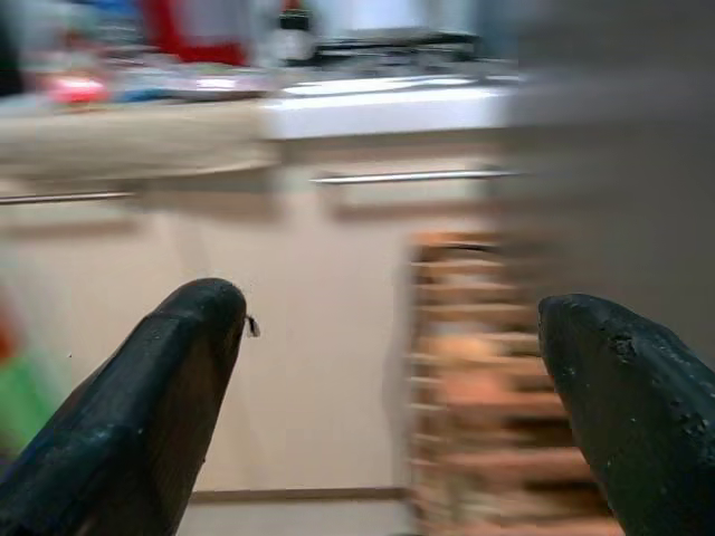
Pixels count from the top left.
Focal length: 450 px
Along the optical axis, what's the offset from the surface at 642,515 to the surface at 299,29?
[1] 1.439 m
[2] 0.799 m
[2]
The surface at 361,515 vs the surface at 180,314: is the first one nearer the camera?
[1] Yes
[2] No
[2]
Report the depth value at the surface at 168,133.
[1] 0.861 m
[2] 2.347 m
[3] 1.421 m
[4] 0.521 m
[4]
What depth would a depth sensor at the camera report for the surface at 152,200?
[1] 1.736 m
[2] 2.976 m
[3] 0.591 m
[4] 1.013 m
[3]
Estimate how far the surface at 168,133 lies from the surface at 647,471 in the physical scene.
[1] 0.338 m
[2] 0.554 m
[2]
